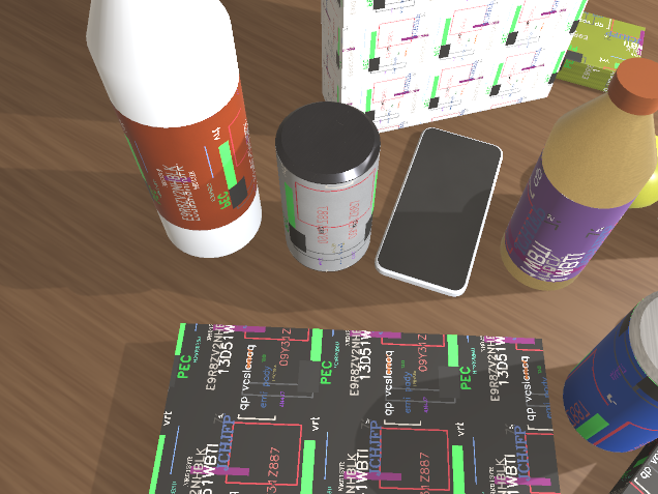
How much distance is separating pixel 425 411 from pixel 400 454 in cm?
3.2

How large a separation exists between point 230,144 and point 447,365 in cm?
20.2

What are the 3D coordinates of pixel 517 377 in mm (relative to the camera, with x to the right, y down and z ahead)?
(127, 87, 418)

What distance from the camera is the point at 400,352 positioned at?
0.428 metres

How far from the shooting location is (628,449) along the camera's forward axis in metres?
0.407

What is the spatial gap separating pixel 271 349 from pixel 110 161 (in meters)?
0.227

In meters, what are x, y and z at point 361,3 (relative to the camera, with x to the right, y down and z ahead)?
(0.022, -0.165, 0.429)

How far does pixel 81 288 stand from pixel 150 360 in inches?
3.17

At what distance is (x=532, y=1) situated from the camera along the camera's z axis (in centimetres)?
46.9

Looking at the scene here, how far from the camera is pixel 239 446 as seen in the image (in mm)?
397

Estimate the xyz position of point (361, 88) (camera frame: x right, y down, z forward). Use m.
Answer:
(0.026, -0.125, 0.500)

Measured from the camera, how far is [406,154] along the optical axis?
1.781ft

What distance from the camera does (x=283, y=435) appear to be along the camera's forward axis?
401 millimetres

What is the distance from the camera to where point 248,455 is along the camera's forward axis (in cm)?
39.5

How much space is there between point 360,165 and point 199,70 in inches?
4.26

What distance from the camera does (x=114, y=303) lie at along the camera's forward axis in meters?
0.473

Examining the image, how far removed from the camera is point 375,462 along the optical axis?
1.286 feet
